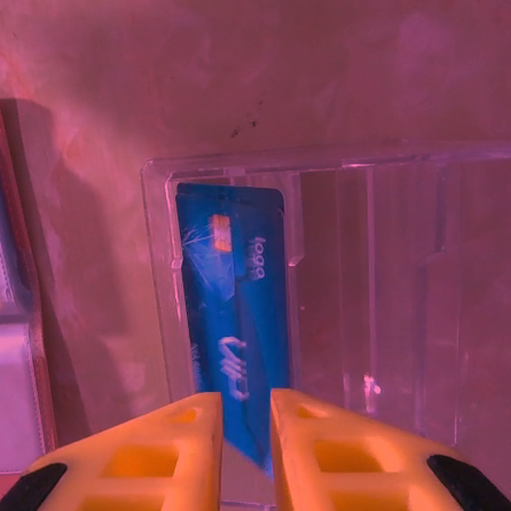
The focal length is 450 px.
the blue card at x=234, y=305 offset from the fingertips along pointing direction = 4.3cm
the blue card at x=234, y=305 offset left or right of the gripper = 0.3cm left
